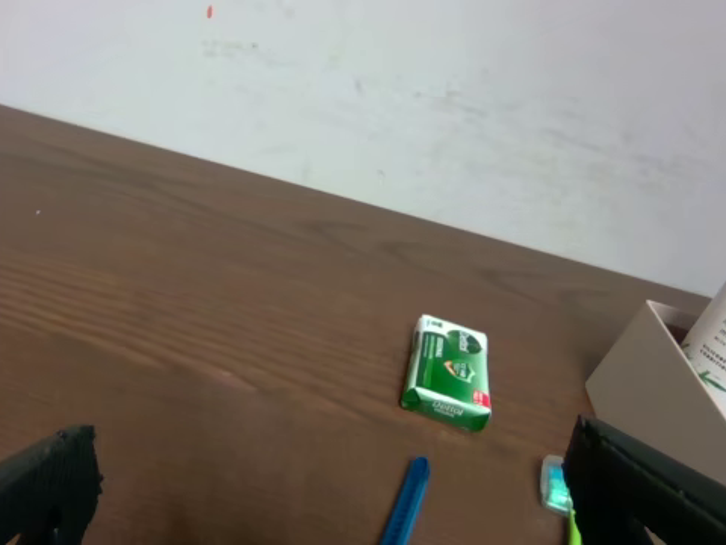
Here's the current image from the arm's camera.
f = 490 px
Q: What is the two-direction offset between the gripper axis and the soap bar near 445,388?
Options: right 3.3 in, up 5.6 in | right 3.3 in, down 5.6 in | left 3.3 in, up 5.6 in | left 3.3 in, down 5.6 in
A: right 3.3 in, down 5.6 in
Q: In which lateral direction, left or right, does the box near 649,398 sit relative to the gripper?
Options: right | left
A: right
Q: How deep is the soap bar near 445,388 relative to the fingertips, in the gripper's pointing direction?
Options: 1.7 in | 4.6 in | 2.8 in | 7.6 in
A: 7.6 in
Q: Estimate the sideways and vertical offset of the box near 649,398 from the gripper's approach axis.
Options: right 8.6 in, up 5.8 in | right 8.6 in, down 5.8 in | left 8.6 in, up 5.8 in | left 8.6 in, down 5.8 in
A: right 8.6 in, down 5.8 in
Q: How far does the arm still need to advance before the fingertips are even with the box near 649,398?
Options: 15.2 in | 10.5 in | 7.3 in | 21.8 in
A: 7.3 in
